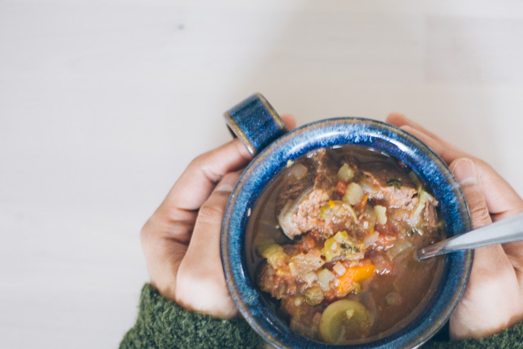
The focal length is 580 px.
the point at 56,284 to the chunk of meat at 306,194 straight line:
0.207 meters
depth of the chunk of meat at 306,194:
0.303 meters
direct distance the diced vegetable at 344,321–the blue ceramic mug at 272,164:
0.090 meters
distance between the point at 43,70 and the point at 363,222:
0.267 meters
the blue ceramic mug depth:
0.292 meters
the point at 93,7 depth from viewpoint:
0.406 meters
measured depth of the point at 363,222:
0.308 meters
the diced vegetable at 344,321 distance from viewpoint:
0.304 meters
